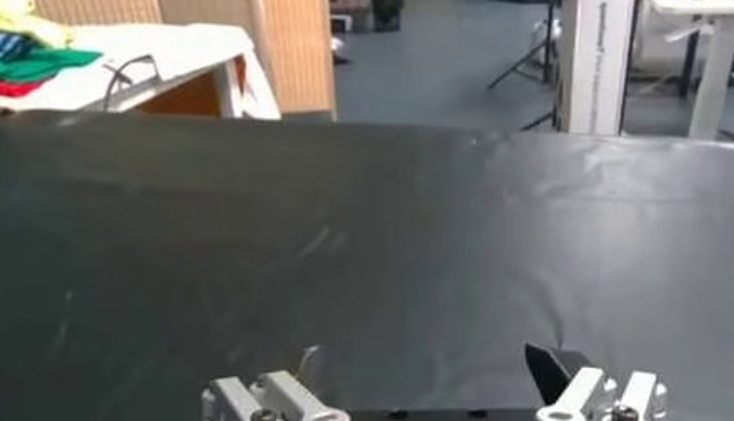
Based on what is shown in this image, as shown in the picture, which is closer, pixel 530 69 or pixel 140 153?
pixel 140 153

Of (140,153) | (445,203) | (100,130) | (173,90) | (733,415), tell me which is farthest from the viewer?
(173,90)

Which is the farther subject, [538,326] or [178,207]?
[178,207]

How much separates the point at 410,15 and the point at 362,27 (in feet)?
2.305

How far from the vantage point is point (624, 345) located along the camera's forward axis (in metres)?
0.310

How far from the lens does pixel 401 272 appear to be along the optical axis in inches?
15.58

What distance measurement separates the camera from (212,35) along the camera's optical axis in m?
1.261

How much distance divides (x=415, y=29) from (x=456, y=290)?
16.417 ft

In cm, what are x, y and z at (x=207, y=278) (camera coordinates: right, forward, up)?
(-11.8, 41.2, -5.1)

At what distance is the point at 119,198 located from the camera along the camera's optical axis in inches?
21.41

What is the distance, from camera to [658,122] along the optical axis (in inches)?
106.90

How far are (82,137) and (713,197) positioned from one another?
703mm

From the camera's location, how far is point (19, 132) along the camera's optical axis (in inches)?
29.50

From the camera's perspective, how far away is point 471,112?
3088 millimetres

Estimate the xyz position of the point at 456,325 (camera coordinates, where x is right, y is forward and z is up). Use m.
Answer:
(0.057, 0.341, -0.073)

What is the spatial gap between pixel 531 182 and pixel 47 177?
50.5 centimetres

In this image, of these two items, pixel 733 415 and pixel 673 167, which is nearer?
pixel 733 415

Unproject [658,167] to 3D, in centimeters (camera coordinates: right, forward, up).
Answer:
(27.4, 49.8, 4.1)

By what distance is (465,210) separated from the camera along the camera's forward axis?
0.464 m

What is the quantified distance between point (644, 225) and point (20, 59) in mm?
986

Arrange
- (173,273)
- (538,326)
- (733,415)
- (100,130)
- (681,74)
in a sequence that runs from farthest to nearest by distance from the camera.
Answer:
1. (681,74)
2. (100,130)
3. (173,273)
4. (538,326)
5. (733,415)

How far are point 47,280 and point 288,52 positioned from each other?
8.238 ft

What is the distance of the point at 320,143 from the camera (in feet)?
2.032
